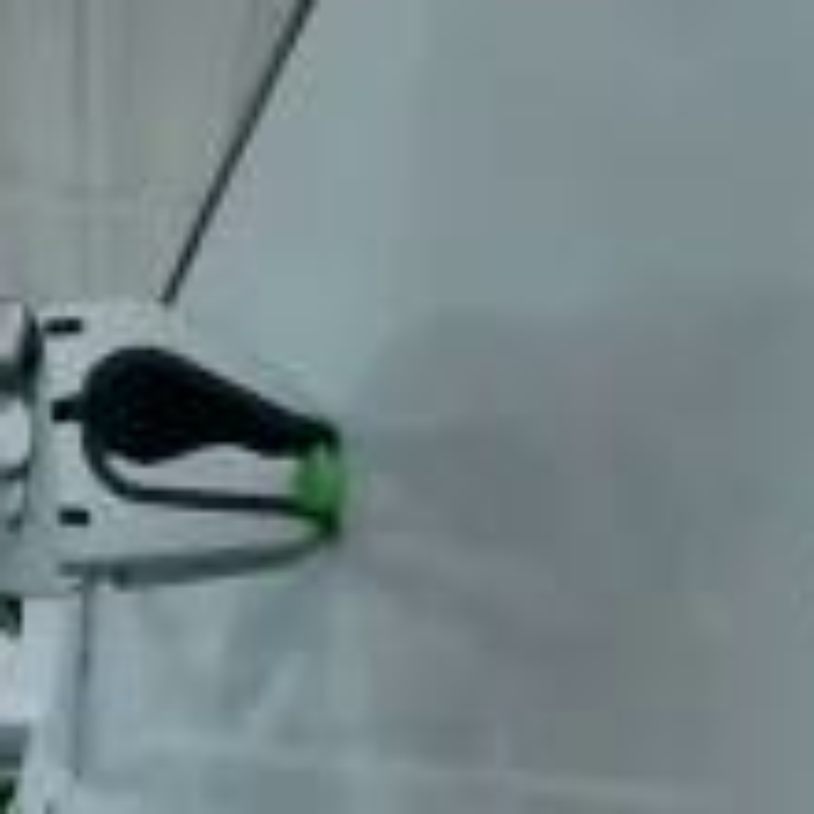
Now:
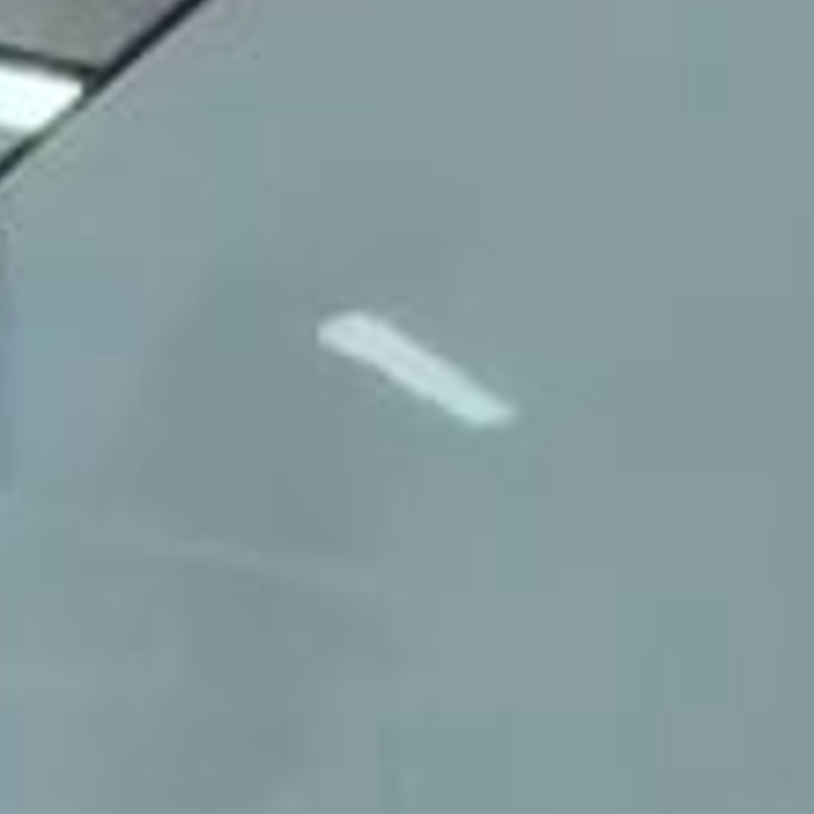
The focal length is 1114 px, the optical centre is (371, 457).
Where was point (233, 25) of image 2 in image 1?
[211, 269]
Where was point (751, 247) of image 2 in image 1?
[520, 457]
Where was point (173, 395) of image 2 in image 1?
[162, 686]
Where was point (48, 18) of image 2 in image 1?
hidden
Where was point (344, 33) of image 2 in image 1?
[261, 258]
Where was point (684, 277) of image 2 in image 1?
[464, 513]
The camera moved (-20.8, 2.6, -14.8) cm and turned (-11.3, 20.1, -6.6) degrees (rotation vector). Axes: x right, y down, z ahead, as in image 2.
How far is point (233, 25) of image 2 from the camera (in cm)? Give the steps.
Match in image 1: (211, 269)
Lens distortion: too large to triangulate
Depth ≈ 72.3 cm
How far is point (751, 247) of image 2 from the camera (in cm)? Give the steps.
Match in image 1: (520, 457)
Lens distortion: too large to triangulate
Depth ≈ 42.4 cm
